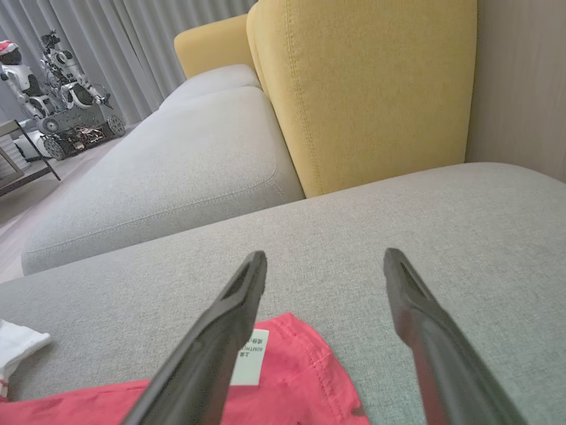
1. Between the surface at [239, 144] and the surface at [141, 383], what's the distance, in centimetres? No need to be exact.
roughly 57 cm
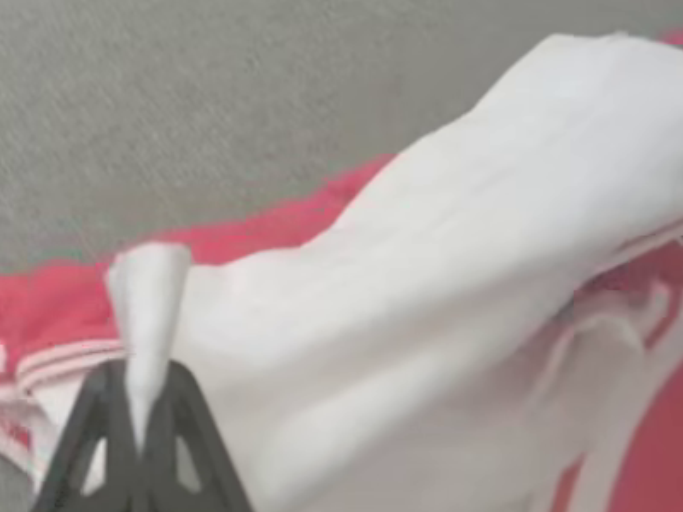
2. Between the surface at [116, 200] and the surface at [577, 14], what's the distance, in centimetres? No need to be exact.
roughly 18 cm
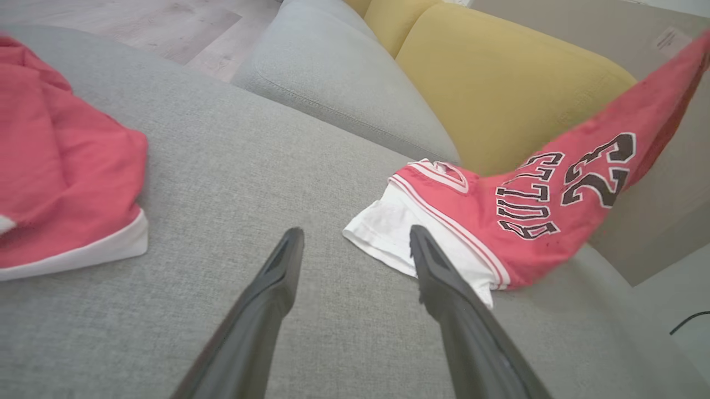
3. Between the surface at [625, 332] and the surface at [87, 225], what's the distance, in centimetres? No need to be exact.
roughly 54 cm
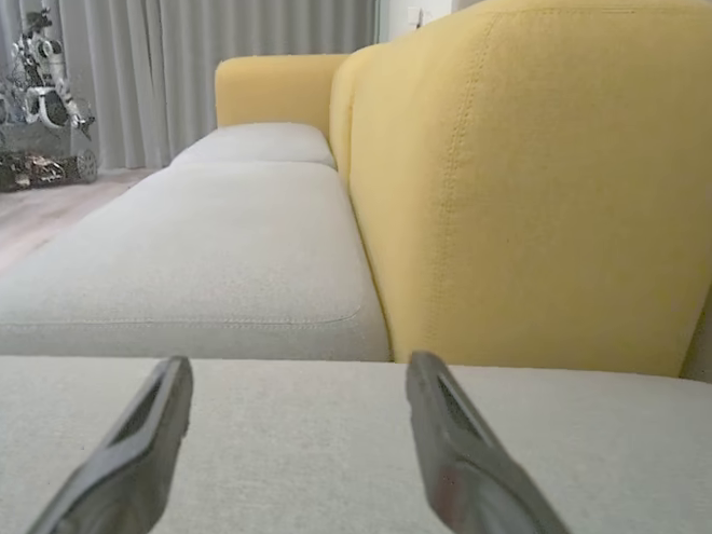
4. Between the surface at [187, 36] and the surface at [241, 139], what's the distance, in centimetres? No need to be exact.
roughly 172 cm
